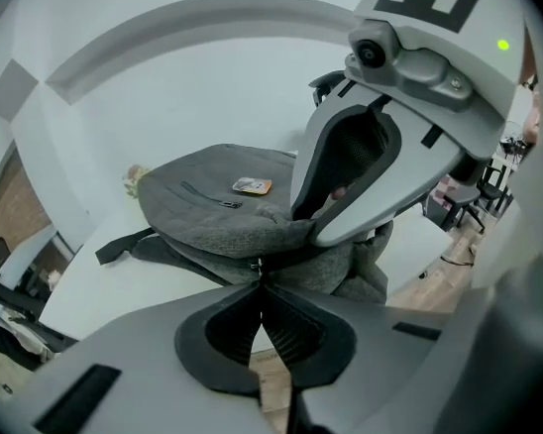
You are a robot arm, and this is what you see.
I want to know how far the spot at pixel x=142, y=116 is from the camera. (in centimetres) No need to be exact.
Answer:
around 46 centimetres
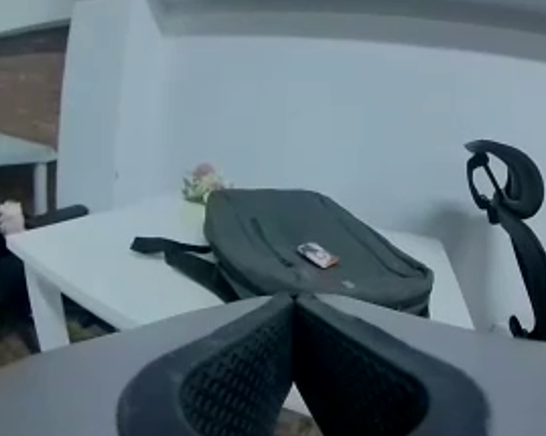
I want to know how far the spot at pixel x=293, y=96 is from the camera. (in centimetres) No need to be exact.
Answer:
around 98 centimetres
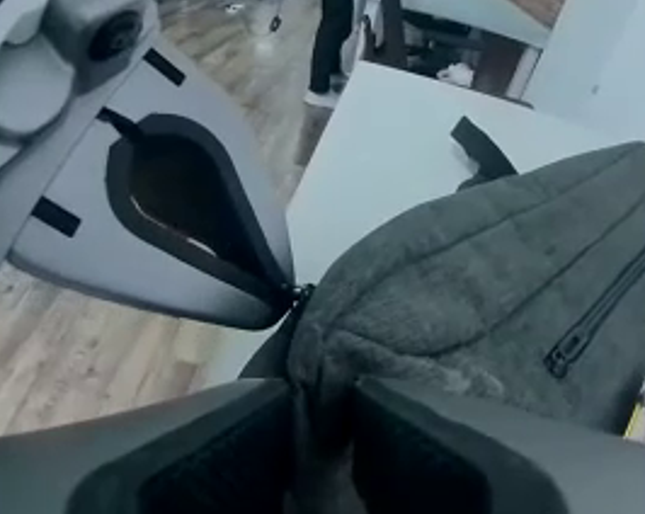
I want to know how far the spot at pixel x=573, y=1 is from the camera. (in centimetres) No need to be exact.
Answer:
around 78 centimetres
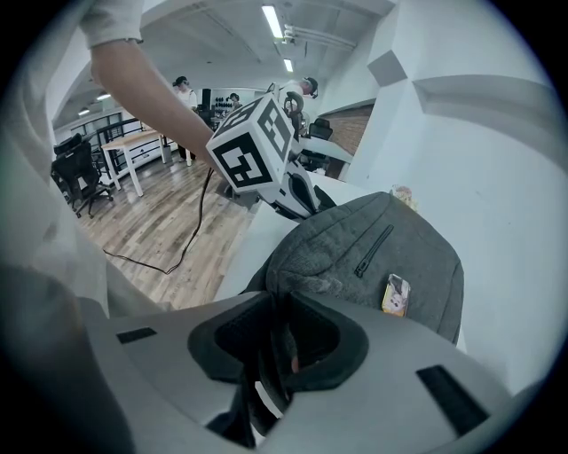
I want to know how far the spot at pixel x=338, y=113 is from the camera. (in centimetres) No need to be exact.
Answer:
around 211 centimetres
